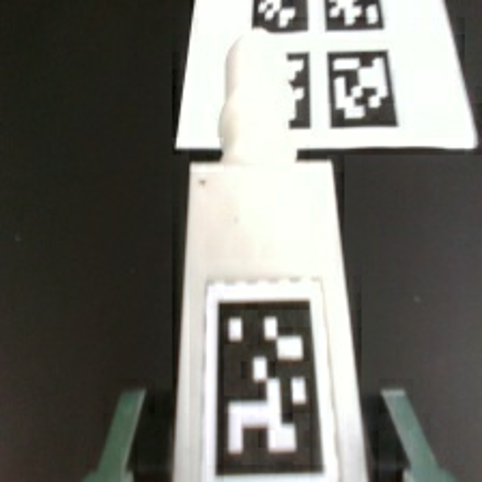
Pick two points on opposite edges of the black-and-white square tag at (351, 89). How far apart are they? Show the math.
Real span: about 4.5 cm
Edges: (329, 90), (389, 88)
Span in pixels = sqrt((389 - 329)^2 + (90 - 88)^2) = 60 px
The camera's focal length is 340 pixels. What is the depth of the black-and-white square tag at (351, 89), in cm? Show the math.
Depth = focal length * real span / span in pixels = 340 * 4.5 / 60 = 25.5 cm
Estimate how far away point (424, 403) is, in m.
0.181
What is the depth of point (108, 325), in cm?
21.0
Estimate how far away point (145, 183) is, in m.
0.245
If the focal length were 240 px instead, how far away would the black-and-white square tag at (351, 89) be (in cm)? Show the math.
Depth = focal length * real span / span in pixels = 240 * 4.5 / 60 = 18.0 cm
